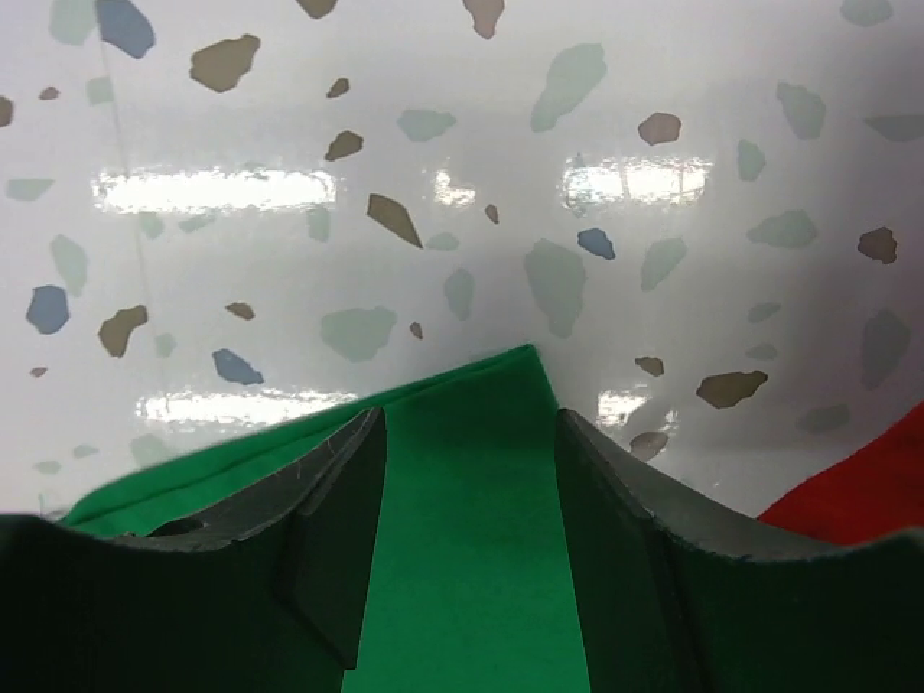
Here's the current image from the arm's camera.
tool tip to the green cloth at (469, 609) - 7.4 centimeters
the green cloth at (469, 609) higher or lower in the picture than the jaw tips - lower
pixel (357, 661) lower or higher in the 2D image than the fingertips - lower
